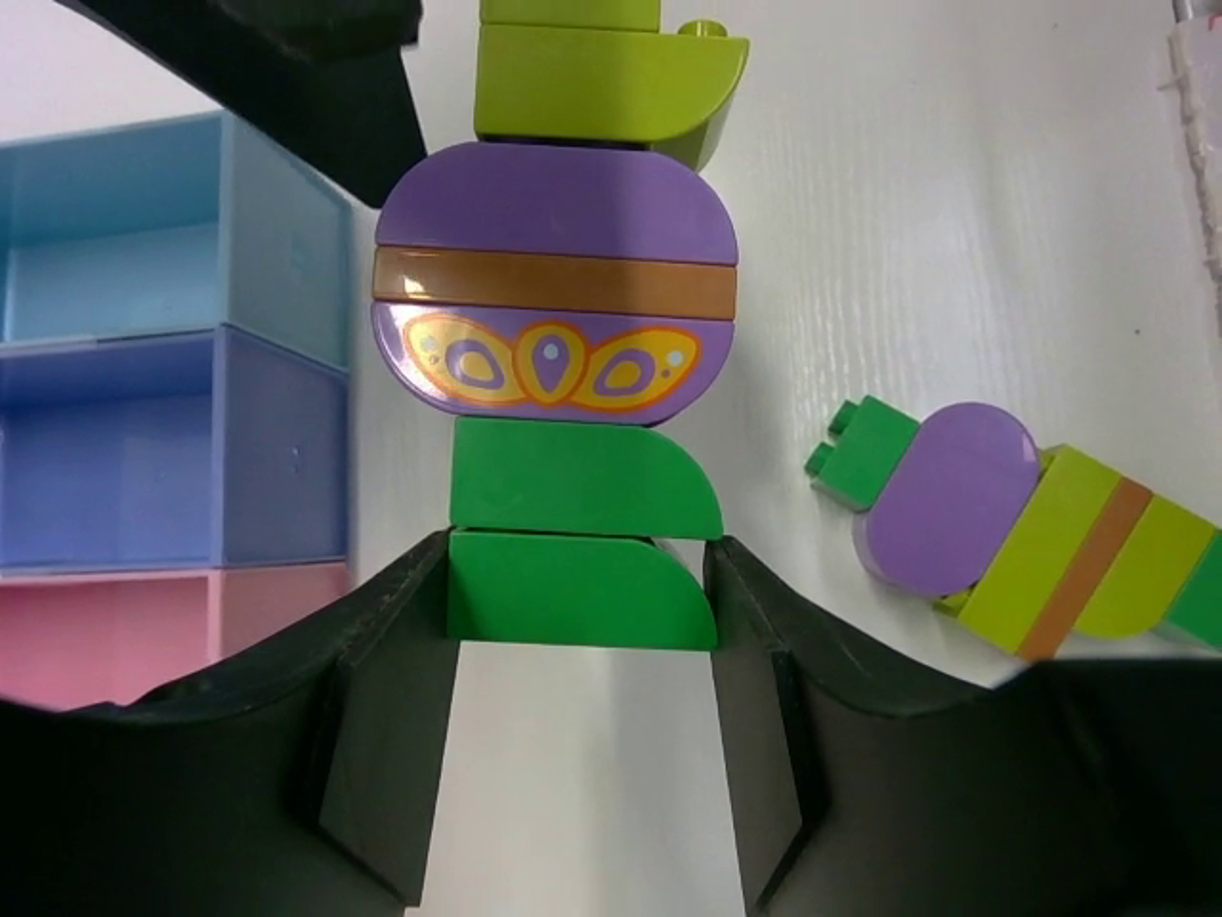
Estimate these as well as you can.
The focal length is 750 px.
Could you check if the blue bin at (172, 449) is to the left or right of the yellow-green brick at (1007, 600) in this image?
Answer:
left
To get to the blue bin at (172, 449), does the yellow-green brick at (1007, 600) need to travel up or down in the frame?
Answer:
up
Going by the photo, to move the blue bin at (172, 449) to where the purple lego at (948, 507) is, would you go right or left?
Answer:
right
Is the yellow-green brick at (1007, 600) more than 3 centimeters wide from edge to edge?
Answer:
no
Is the width of the purple lego at (948, 507) small enough for fingers that open to 6 centimeters?
Answer:
yes
